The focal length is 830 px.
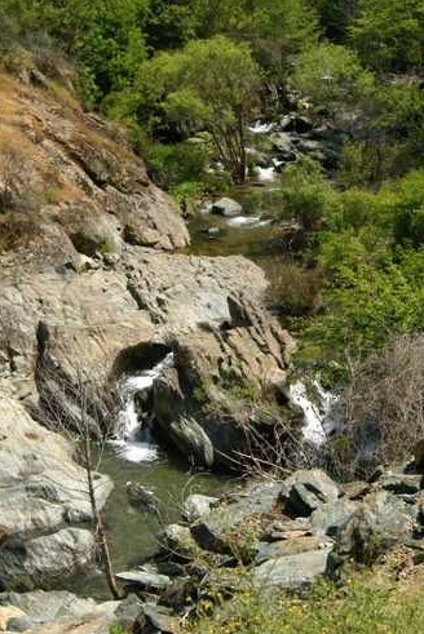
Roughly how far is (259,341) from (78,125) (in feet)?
40.5

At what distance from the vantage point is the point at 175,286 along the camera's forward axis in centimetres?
2037

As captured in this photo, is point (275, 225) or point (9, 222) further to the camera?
point (275, 225)

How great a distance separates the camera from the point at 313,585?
334 inches

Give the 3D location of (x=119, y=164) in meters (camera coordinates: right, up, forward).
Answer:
(-2.96, 4.88, 26.43)

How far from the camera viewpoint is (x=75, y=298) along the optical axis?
19.0 m

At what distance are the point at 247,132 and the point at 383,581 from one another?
28564 mm

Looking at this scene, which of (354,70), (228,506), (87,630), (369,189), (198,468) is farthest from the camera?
(354,70)

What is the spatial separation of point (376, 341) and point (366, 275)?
1938mm

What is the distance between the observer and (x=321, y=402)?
52.7 ft

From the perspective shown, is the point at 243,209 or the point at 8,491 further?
the point at 243,209

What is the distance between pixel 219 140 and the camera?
102 feet

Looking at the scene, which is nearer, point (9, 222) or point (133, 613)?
point (133, 613)

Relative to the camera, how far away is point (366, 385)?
47.9ft

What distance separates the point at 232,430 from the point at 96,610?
5376 millimetres

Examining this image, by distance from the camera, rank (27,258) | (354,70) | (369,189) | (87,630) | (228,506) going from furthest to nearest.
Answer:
(354,70), (369,189), (27,258), (228,506), (87,630)

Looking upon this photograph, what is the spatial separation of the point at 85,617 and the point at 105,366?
723 centimetres

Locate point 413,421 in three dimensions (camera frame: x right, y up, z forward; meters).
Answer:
(3.33, -1.73, 13.78)

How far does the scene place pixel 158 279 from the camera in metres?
20.6

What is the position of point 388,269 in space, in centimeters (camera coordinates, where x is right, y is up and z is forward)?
(358, 97, 1684)

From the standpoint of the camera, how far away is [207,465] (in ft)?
52.9

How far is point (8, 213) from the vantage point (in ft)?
68.4

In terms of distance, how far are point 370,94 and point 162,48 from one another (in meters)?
11.3
